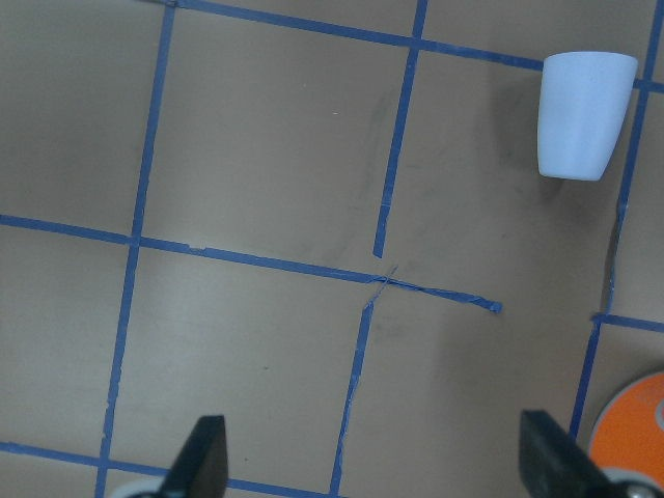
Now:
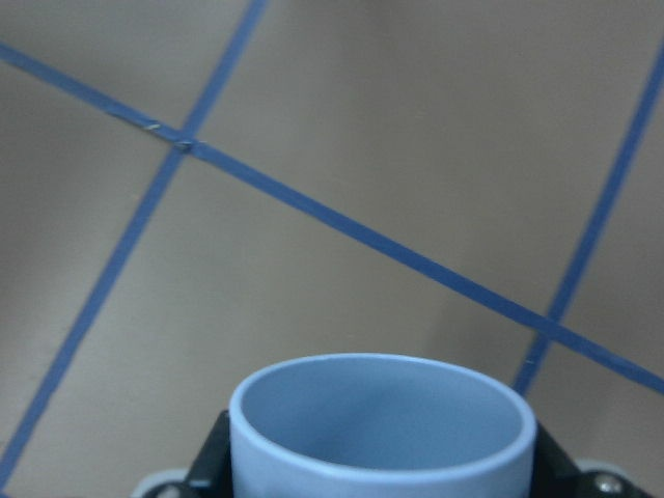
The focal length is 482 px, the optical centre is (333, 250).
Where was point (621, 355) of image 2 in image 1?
[462, 46]
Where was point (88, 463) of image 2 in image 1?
[184, 204]
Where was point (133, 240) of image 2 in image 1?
[162, 70]
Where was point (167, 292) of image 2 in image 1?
[193, 94]
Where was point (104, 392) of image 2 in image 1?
[178, 163]
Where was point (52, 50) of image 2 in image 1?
out of view
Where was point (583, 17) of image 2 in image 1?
out of view
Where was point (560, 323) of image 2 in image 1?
[423, 38]
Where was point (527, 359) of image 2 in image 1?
[409, 65]
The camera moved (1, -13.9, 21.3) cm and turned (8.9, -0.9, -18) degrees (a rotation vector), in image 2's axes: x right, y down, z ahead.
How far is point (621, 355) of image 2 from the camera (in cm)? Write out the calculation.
Match in image 1: (462, 46)
Lens distortion: small
Without the rotation = (462, 46) rotated by (-8.9, 0.9, 18) degrees = (507, 176)
Shift in y = 176 - 355 = -179 px
Pixels from centre = 176 - 250 = -74 px
Depth = (focal length × move down - pixels from centre × move ahead) / shift = (482 × (-13.9) - (-74) × 21.3) / (-179) = (-6699.8 - (-1576.2)) / (-179) = -5123.6 / (-179) = 28.6 cm
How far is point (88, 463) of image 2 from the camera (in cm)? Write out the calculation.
Match in image 1: (184, 204)
Lens distortion: small
Without the rotation = (184, 204) rotated by (-8.9, 0.9, 18) degrees = (203, 236)
Shift in y = 236 - 463 = -227 px
Pixels from centre = 236 - 250 = -14 px
Depth = (focal length × move down - pixels from centre × move ahead) / shift = (482 × (-13.9) - (-14) × 21.3) / (-227) = (-6699.8 - (-298.2)) / (-227) = -6401.6 / (-227) = 28.2 cm
